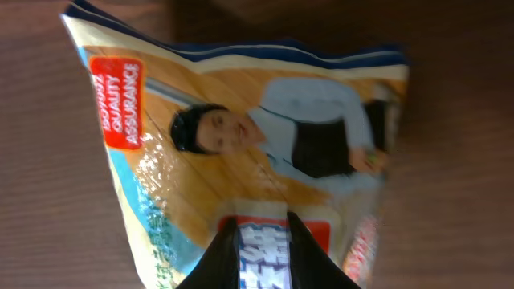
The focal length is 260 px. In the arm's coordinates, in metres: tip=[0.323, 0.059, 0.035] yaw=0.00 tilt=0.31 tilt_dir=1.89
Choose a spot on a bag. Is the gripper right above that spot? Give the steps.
Bag: pixel (249, 127)
Spot straight below the gripper: (254, 238)
Gap right in the image ≈ -0.002 m
Gap up in the image ≈ 0.040 m
Image right, in the arm's axes = (cos(yaw), sin(yaw)) = (cos(0.00), sin(0.00)) = (1.000, 0.000)
Image up, in the arm's axes = (-sin(yaw), cos(yaw)) = (0.000, 1.000)
Move = gap right × image right + gap up × image up = -0.002 × (1.000, 0.000) + 0.040 × (0.000, 1.000) = (-0.002, 0.040) m
New position = tip + move = (0.323, 0.059) + (-0.002, 0.040) = (0.321, 0.099) m
Distance to move = √((-0.002)² + 0.040²) = 0.040 m
Lined up (within 0.02 m)? 0.040 ≥ 0.02, so no
